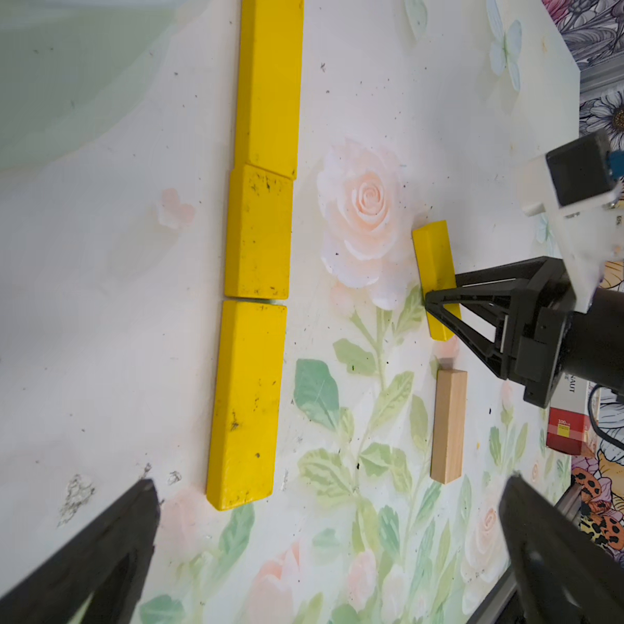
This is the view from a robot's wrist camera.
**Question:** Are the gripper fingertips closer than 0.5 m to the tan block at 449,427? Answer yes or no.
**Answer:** yes

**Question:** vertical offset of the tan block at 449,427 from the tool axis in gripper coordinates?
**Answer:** 0.131 m down

